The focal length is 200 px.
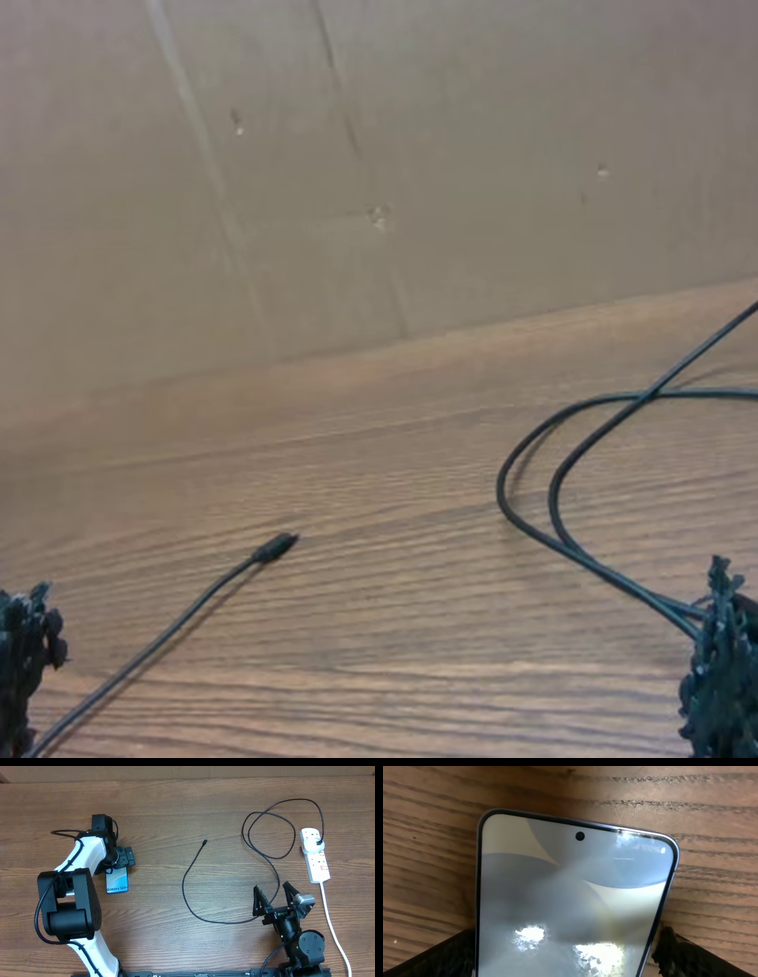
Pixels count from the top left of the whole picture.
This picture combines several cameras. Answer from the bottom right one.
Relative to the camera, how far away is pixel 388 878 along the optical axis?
9.0cm

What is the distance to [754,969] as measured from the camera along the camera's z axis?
0.332ft

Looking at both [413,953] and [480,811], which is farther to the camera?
[413,953]

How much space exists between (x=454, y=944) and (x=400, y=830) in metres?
0.052

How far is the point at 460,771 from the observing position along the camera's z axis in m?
0.076

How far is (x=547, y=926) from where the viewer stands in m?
0.086

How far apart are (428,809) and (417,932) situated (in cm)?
5.9

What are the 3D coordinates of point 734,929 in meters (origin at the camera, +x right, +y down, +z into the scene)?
(0.077, 0.028, 0.095)

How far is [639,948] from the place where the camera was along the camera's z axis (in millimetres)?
88

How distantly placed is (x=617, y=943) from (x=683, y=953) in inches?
1.00

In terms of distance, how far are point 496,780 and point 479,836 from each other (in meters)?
0.023

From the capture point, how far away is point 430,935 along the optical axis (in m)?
0.098

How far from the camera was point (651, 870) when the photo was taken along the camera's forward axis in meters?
0.076

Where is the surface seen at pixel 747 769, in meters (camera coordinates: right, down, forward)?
(0.067, -0.038, 0.075)

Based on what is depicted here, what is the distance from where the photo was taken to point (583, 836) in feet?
0.248

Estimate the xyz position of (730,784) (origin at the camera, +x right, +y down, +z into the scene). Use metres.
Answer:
(0.061, -0.033, 0.076)

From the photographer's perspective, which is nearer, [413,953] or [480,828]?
[480,828]

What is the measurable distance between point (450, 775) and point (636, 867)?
0.079m

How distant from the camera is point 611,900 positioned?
8.1 centimetres

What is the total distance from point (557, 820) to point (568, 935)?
0.157ft
